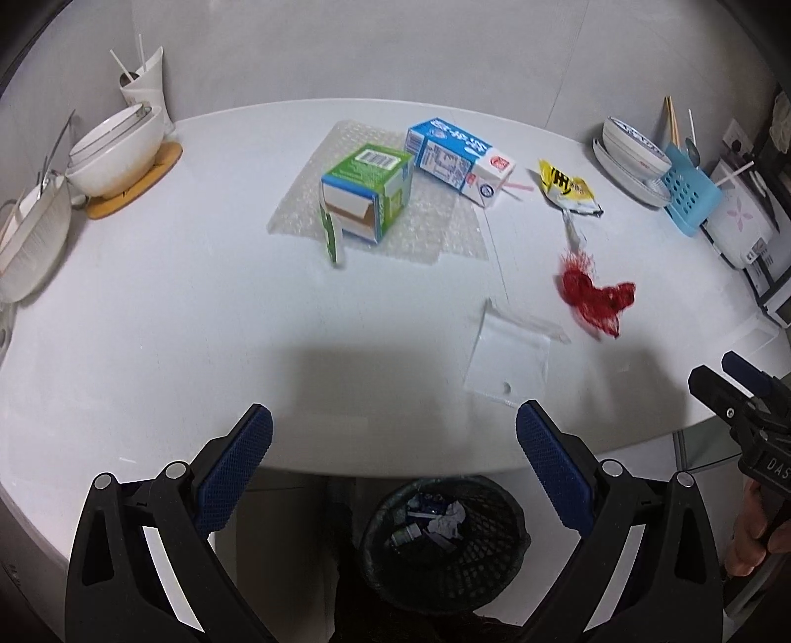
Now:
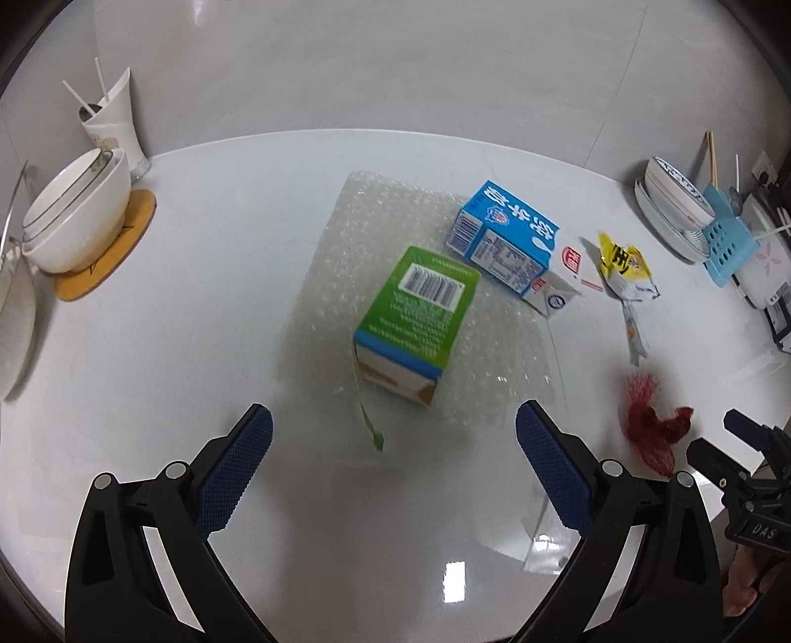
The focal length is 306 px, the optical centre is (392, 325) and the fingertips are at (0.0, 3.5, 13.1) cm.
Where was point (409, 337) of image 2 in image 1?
[357, 178]
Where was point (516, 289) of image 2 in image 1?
[455, 185]
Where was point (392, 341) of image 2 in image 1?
[345, 179]
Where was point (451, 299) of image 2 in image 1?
[389, 164]
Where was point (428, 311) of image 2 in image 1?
[373, 168]
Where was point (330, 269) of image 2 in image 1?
[312, 180]
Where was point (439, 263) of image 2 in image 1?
[385, 150]
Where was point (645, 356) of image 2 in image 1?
[585, 249]
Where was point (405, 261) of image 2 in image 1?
[362, 149]
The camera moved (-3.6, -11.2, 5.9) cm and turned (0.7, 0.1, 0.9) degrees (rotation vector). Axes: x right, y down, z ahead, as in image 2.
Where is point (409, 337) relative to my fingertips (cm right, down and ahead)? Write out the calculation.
In image 1: (357, 178)
Lens distortion: too large to triangulate
Depth ≈ 14.8 cm
Right of the camera = (x - centre x) * depth / focal length = (409 - 392) * 14.8 / 306 = 0.8 cm
Down from the camera = (y - centre y) * depth / focal length = (337 - 325) * 14.8 / 306 = 0.6 cm
Offset = (right, down, depth) - fingertips = (0.8, 0.6, 14.8) - (0.0, 3.5, 13.1) = (0.8, -2.9, 1.7) cm
Between the fingers? no
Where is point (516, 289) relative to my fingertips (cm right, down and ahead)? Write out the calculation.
In image 1: (455, 185)
Lens distortion: too large to triangulate
Depth ≈ 22.7 cm
Right of the camera ≈ 9.9 cm
Down from the camera ≈ -2.9 cm
Offset = (right, down, depth) - fingertips = (9.9, -2.9, 22.7) - (0.0, 3.5, 13.1) = (9.9, -6.4, 9.6) cm
Between the fingers? no
